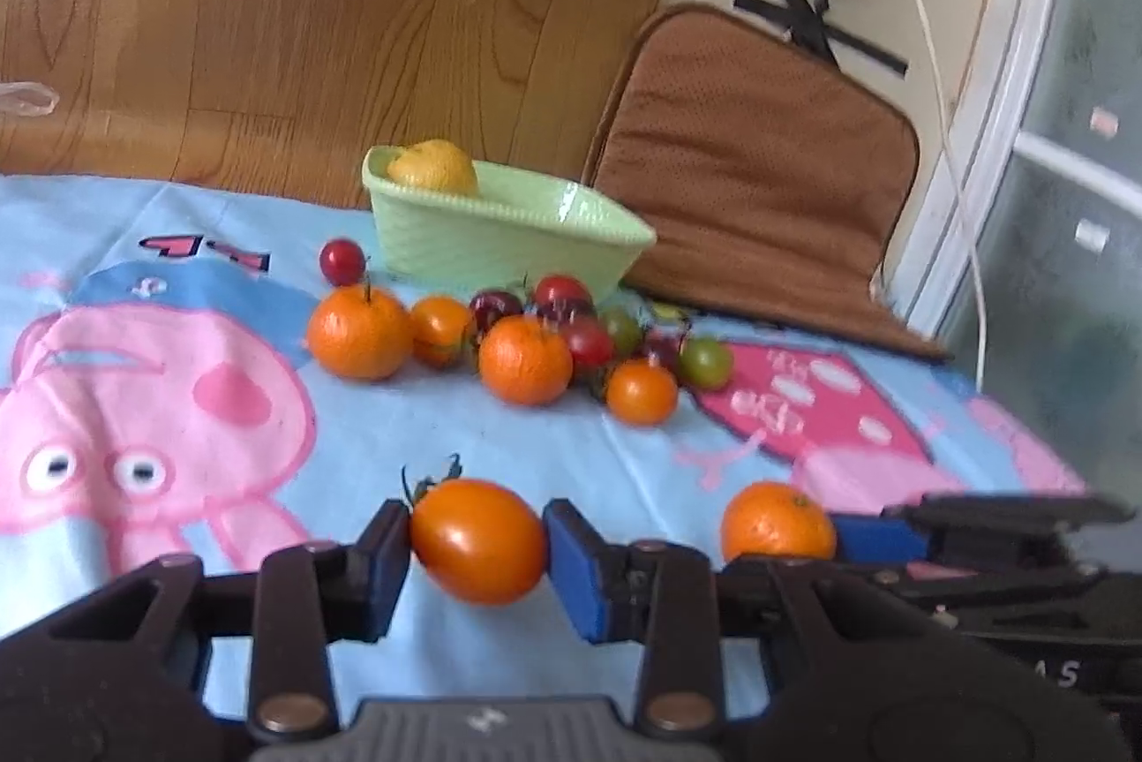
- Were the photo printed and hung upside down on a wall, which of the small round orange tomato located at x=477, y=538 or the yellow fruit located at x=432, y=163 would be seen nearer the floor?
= the yellow fruit
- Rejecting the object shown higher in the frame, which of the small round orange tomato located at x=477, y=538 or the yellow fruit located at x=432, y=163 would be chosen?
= the small round orange tomato
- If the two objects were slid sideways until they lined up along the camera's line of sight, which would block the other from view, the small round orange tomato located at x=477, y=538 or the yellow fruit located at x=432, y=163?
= the small round orange tomato
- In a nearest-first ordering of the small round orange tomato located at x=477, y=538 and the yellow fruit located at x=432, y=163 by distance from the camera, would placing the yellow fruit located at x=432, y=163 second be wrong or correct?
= correct
